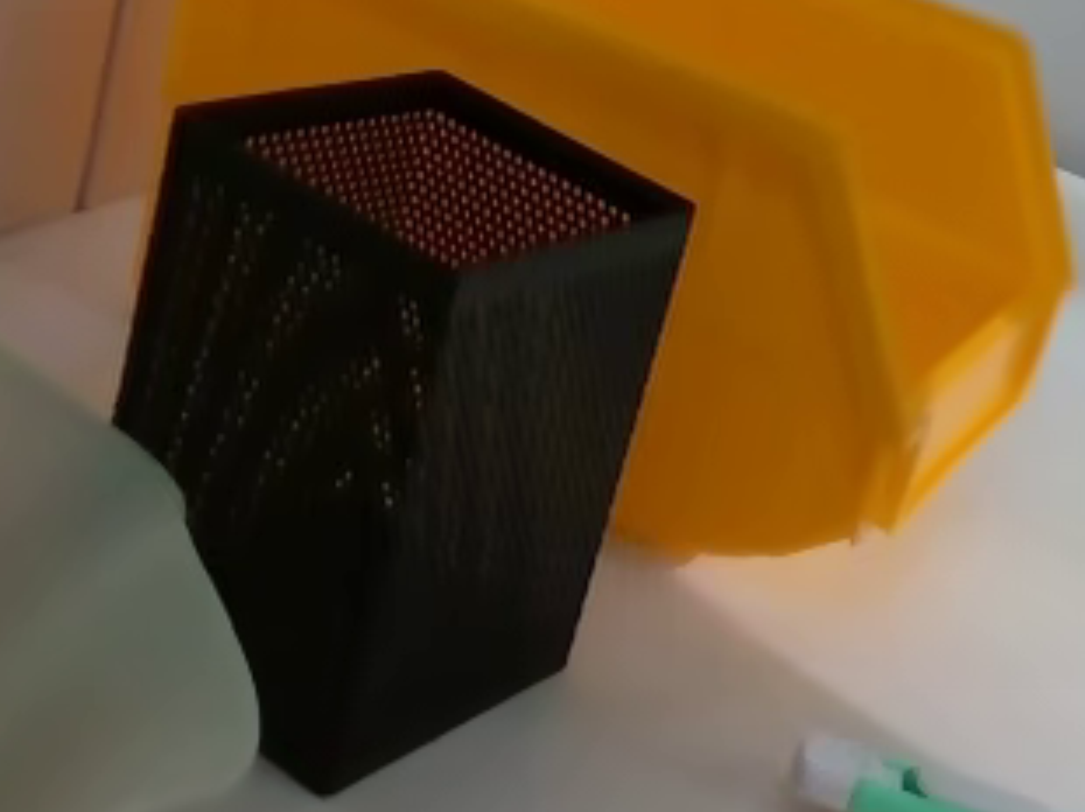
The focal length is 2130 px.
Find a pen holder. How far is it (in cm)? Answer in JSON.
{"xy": [404, 288], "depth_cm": 36.7}
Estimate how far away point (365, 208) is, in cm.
44.3
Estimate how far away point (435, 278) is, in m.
0.363
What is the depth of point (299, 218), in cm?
37.5
